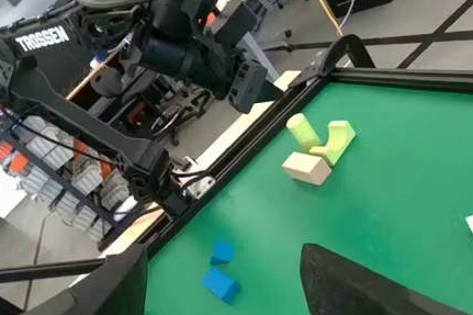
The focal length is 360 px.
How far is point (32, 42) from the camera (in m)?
0.503
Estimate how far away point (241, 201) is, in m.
0.588
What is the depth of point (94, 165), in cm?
271.8
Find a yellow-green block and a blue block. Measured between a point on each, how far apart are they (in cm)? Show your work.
Yellow-green block: at (300, 127), depth ≈ 51.1 cm
Blue block: at (220, 282), depth ≈ 47.1 cm
Difference across the image ≈ 24.3 cm
Depth difference = 51.1 - 47.1 = 4.0 cm
Distance = sqrt(difference across the image^2 + depth difference^2) = sqrt(24.3^2 + 4.0^2) = 24.6 cm
